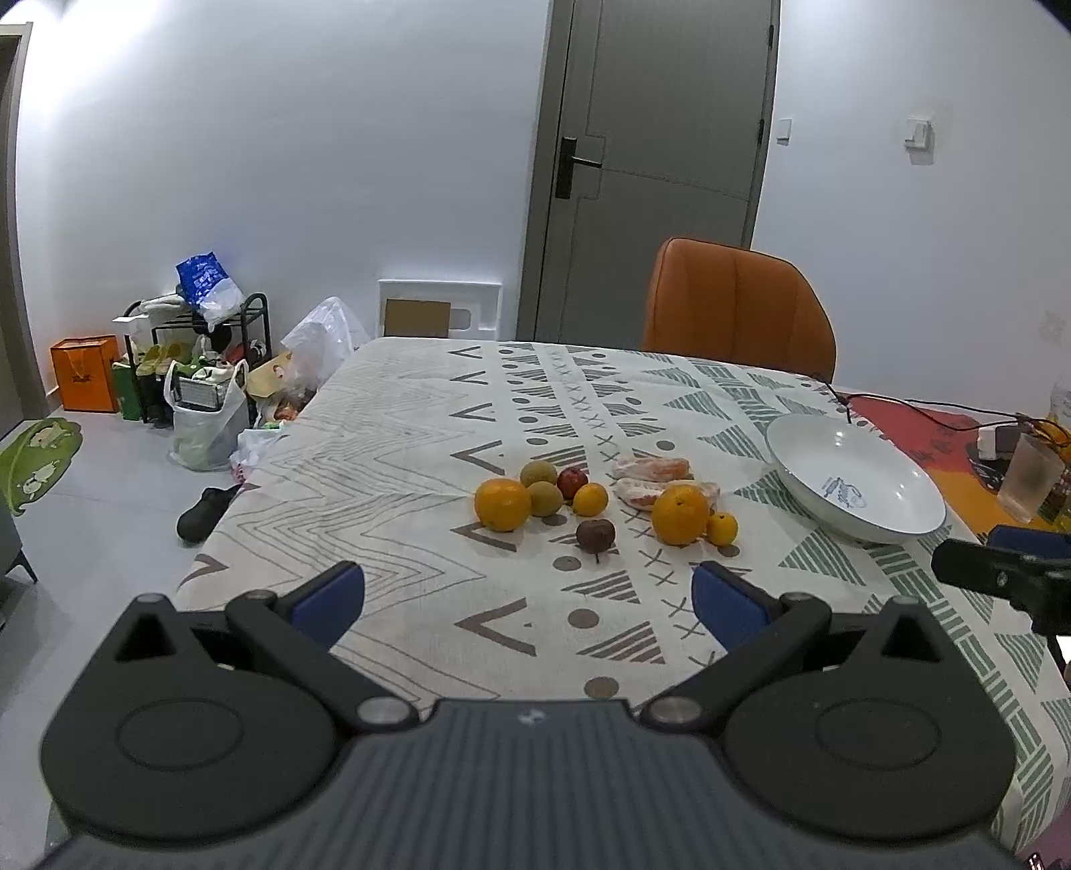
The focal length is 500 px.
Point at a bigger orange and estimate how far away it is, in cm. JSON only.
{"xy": [678, 514], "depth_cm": 32.8}
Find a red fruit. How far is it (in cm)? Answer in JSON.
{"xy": [570, 478], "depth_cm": 37.3}
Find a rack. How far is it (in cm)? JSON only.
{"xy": [251, 312], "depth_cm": 161.1}
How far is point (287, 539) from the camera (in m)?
0.299
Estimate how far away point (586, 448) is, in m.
0.429
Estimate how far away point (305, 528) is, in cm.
31.1
